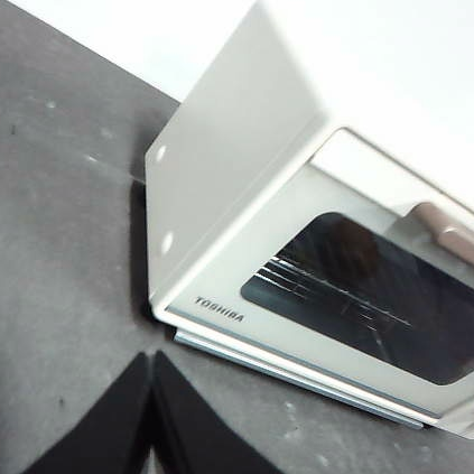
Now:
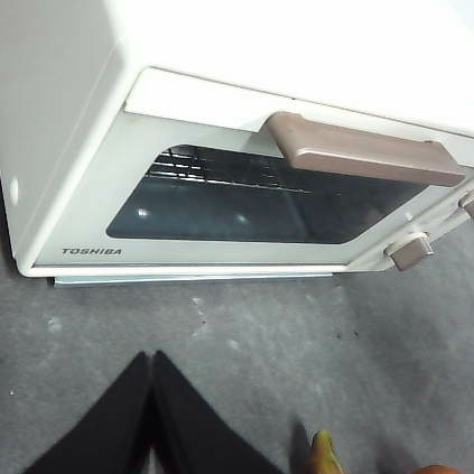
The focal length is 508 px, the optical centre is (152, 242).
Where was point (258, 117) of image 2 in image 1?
[409, 201]
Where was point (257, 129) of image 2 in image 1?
[404, 214]
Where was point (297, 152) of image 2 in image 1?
[443, 229]
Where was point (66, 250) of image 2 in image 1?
[200, 300]
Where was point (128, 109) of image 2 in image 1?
[314, 161]
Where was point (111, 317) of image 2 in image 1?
[213, 389]
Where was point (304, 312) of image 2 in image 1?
[392, 457]
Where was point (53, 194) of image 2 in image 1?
[216, 235]
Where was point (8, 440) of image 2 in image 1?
hidden
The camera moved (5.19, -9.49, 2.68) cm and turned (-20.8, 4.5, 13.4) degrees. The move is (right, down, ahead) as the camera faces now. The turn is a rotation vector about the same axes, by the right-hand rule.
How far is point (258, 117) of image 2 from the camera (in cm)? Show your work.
Match in image 1: (409, 201)
Lens distortion: small
Without the rotation = (409, 201) rotated by (20.8, -4.5, -13.4) degrees = (348, -55)
Shift in y = -55 - 117 = -172 px
Pixels from centre = -55 - 242 = -297 px
Depth = (focal length × move down - pixels from centre × move ahead) / shift = (508 × (-9.49) - (-297) × 2.68) / (-172) = (-4820.92 - (-795.96)) / (-172) = -4024.96 / (-172) = 23.4 cm
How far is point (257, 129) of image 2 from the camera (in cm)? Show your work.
Match in image 1: (404, 214)
Lens distortion: small
Without the rotation = (404, 214) rotated by (20.8, -4.5, -13.4) degrees = (344, -38)
Shift in y = -38 - 129 = -167 px
Pixels from centre = -38 - 242 = -280 px
Depth = (focal length × move down - pixels from centre × move ahead) / shift = (508 × (-9.49) - (-280) × 2.68) / (-167) = (-4820.92 - (-750.4)) / (-167) = -4070.52 / (-167) = 24.4 cm
